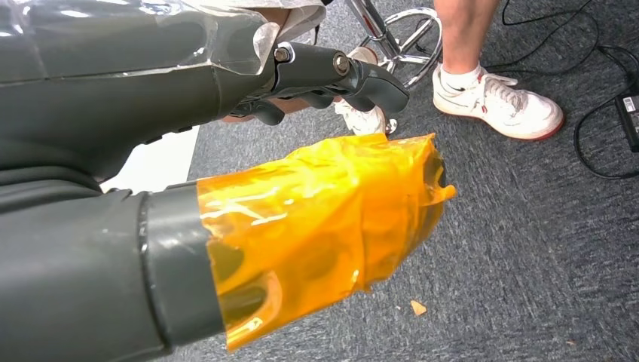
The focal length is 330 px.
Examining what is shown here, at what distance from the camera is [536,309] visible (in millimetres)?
548

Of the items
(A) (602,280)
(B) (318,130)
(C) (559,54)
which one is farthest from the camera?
(B) (318,130)

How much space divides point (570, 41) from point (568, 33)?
1.01 inches

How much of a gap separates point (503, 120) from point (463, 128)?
11.8 centimetres

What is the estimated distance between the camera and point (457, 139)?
2.564 ft

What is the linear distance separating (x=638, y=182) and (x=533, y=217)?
0.529ft

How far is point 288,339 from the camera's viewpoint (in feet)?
2.646

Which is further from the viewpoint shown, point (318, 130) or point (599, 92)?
point (318, 130)

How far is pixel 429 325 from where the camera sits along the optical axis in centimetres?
63.9

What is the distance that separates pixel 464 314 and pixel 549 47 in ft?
2.072

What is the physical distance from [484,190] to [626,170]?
22.7 centimetres

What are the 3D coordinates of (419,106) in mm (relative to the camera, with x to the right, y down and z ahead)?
(273, -209, 894)

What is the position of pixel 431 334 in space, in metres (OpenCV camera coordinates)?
(0.216, 0.294, 0.630)

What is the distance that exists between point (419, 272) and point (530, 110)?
39.8cm

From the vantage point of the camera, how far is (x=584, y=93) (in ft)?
2.139

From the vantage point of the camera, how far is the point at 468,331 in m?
0.595

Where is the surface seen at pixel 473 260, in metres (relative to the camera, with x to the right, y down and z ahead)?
(0.304, 0.154, 0.642)

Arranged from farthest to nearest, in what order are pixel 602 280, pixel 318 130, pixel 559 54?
pixel 318 130 > pixel 559 54 > pixel 602 280

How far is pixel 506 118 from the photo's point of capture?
26.24 inches

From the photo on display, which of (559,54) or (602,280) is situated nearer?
(602,280)

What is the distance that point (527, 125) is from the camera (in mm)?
649

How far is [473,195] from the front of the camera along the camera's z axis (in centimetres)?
69.7

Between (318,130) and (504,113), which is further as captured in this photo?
(318,130)
